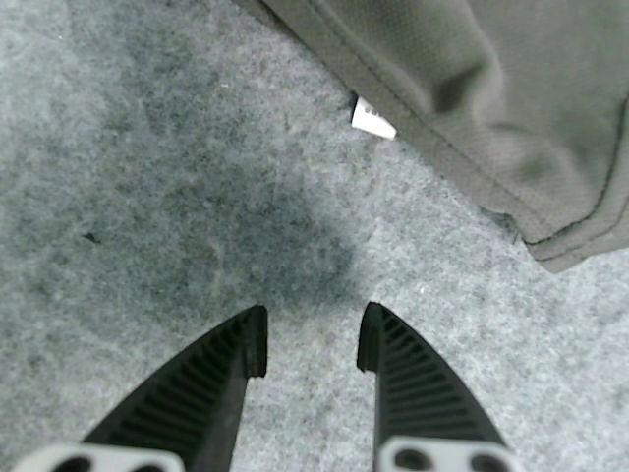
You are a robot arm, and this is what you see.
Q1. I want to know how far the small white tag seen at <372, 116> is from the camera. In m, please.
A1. 0.139 metres, roughly.

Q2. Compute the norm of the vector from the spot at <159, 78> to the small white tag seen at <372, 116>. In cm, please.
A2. I get 6.7 centimetres.

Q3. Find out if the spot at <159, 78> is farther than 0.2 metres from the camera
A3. no

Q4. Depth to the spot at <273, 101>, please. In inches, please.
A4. I'd say 5.4 inches.

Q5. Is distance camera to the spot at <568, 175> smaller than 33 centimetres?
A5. yes

